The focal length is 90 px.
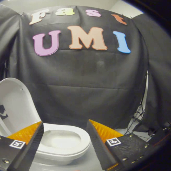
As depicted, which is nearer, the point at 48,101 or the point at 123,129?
the point at 48,101

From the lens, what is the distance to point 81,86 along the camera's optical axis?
76.6 centimetres

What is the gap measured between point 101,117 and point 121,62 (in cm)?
63.6

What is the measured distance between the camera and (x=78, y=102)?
2.540 ft

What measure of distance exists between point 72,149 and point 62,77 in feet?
2.13

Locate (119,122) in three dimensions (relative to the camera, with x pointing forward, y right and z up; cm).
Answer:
(87.2, 42.8, -48.2)

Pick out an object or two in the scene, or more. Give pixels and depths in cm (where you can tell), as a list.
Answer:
- toilet (62,149): 29.7 cm
- seat (78,134): 44.1 cm
- lid (13,102): 36.2 cm
- pale floor (78,164)

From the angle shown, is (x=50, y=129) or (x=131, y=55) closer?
(x=50, y=129)

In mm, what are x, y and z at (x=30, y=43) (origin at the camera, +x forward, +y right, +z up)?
(684, -560, 557)

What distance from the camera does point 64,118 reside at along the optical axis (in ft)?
2.57

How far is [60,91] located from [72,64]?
30.5cm

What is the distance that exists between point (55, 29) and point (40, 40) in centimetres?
20.6

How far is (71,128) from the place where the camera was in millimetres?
492

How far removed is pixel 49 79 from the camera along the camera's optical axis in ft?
2.44

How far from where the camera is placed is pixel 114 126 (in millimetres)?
869

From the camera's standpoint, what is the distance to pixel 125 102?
80.8 centimetres

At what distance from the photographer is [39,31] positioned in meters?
0.66

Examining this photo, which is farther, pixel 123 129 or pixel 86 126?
pixel 123 129
